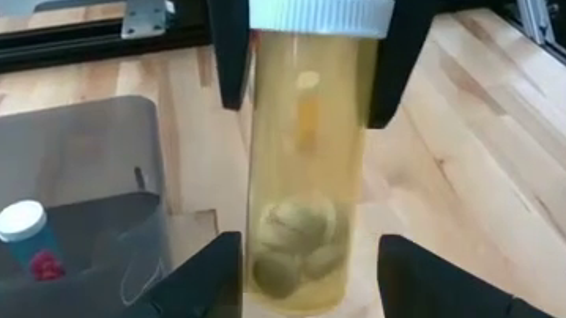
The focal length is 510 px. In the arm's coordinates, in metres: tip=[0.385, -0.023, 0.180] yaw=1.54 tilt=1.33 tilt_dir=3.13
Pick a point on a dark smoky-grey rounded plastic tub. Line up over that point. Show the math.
Dark smoky-grey rounded plastic tub: at (73, 144)
Where the gripper would land: (313, 254)
Gap right in the picture ≈ -0.157 m
Gap up in the picture ≈ 0.230 m
Picture right, in the arm's axes = (cos(yaw), sin(yaw)) = (cos(1.54), sin(1.54)) = (0.031, 1.000)
Picture up, in the arm's axes = (-sin(yaw), cos(yaw)) = (-1.000, 0.031)
Move = gap right * picture right + gap up * picture up = -0.157 * (0.031, 1.000) + 0.230 * (-1.000, 0.031) = (-0.235, -0.150) m
Goal = tip + move = (0.385, -0.023) + (-0.235, -0.150) = (0.150, -0.173) m
Distance to move = sqrt((-0.235)^2 + (-0.150)^2) = 0.279 m
Lined up to begin with (within 0.02 m)? 0.279 >= 0.02, so no
